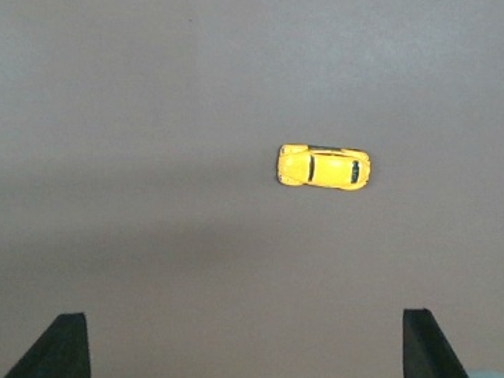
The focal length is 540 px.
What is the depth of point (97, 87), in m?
0.638
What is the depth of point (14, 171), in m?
0.644
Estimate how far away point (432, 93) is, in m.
0.636
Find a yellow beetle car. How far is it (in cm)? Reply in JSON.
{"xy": [303, 163], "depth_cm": 61.8}
